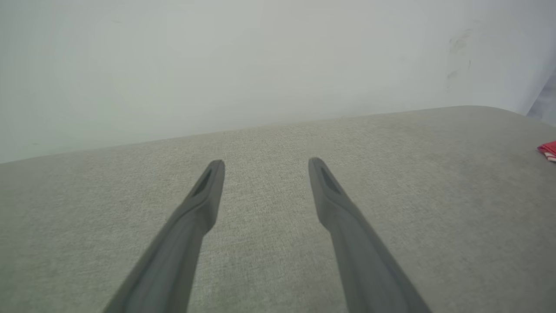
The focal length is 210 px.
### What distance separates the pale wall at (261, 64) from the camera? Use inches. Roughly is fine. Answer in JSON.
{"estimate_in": 19}

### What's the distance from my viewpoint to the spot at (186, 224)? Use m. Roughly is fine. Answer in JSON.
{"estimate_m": 0.07}

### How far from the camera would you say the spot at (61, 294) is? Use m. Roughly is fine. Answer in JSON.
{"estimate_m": 0.13}

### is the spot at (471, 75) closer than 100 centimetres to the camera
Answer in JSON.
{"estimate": true}

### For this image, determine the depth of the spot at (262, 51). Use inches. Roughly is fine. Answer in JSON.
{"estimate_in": 19}

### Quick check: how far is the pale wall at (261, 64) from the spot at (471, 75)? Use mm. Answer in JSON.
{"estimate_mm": 653}

